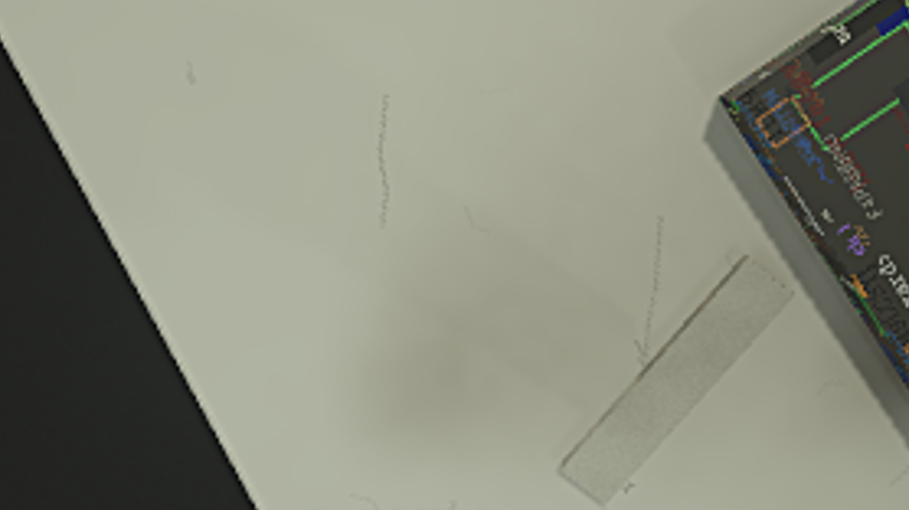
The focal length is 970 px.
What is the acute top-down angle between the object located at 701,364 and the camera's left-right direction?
52°

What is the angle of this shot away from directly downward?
12°

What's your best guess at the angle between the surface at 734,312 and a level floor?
1°

